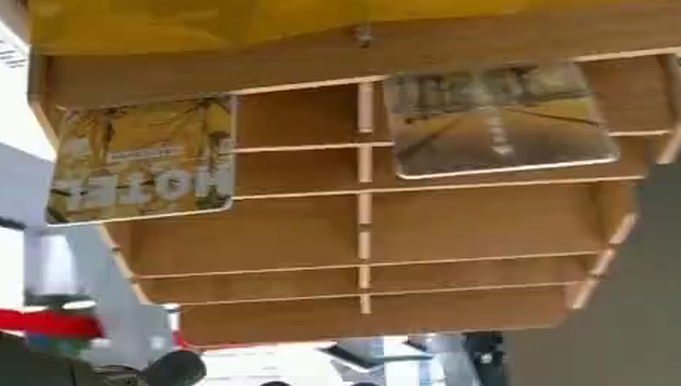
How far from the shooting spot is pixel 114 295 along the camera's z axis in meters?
1.50

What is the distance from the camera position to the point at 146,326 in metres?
1.51

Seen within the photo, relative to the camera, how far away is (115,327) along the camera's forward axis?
149.0 cm

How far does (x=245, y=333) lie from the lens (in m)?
0.32

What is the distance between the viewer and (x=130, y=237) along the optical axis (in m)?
0.27

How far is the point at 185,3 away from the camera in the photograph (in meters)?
0.19

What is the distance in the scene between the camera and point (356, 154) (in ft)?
0.78
